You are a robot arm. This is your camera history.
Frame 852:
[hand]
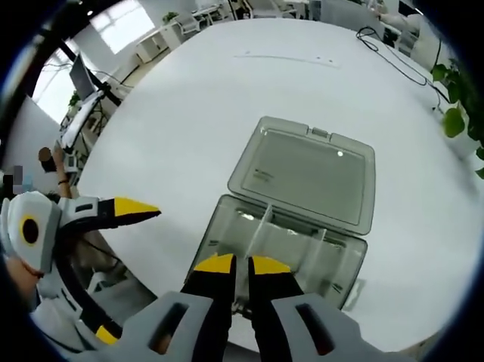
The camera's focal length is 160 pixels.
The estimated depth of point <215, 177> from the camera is 22.3 centimetres.
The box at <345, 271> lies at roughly 12.6 centimetres from the camera.
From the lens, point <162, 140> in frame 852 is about 28.0 centimetres away.
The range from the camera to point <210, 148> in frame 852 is 24.2 centimetres.
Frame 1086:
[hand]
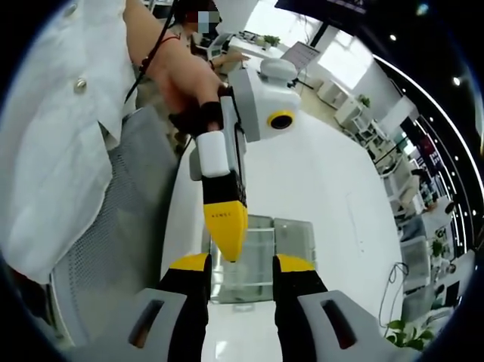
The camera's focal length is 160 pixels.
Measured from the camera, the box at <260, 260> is 28.7 centimetres away.
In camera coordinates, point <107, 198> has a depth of 15.2 centimetres.
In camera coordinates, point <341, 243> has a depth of 38.9 centimetres.
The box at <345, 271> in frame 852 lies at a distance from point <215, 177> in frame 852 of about 20.4 centimetres.
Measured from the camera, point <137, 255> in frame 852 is 21.1 centimetres away.
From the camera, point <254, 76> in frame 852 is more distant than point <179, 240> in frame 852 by 8.4 centimetres.
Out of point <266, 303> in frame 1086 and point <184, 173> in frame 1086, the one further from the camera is point <184, 173> in frame 1086.
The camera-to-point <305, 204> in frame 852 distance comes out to 15.8 centimetres.
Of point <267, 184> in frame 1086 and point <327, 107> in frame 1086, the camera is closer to point <267, 184> in frame 1086.
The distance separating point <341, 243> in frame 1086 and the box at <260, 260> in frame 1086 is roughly 27.9 centimetres.
